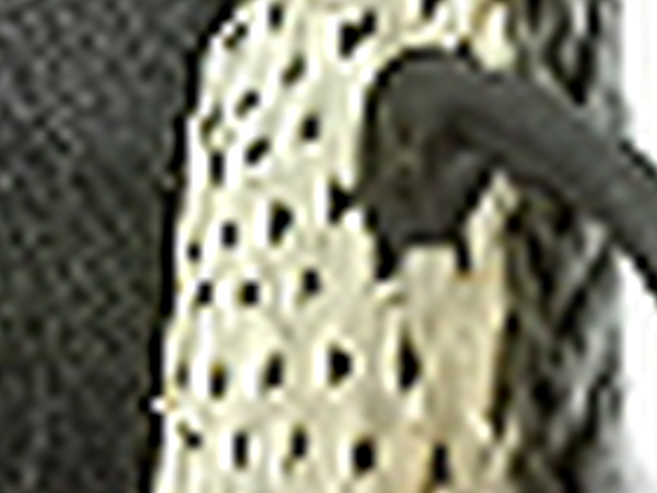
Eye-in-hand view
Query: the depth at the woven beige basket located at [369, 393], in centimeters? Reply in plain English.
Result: Looks like 16.7 cm.
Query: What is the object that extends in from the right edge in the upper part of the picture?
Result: It is a dark, curved object that resembles a handle.
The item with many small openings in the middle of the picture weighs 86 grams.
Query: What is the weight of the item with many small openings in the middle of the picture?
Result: The item weighs 86 grams.
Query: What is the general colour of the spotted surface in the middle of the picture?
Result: Beige or cream
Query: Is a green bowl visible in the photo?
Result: No, there is no green bowl visible in the photo.
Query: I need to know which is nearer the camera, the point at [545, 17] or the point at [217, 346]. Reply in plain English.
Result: The point at [545, 17], by the look of it.
